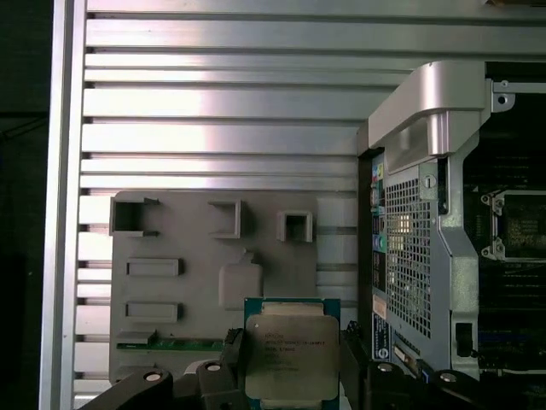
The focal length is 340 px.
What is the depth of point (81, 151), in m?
0.372
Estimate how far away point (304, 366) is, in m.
0.152
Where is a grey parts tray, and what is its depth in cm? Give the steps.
Location: (196, 252)
Edge pixels: (112, 285), (315, 285)
Apparent span = 315 - 112 = 203 px
Actual span ≈ 21.7 cm
Distance from the camera = focal length · actual span / apparent span = 340 · 21.7 / 203 = 36.3 cm
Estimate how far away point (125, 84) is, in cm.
37.5
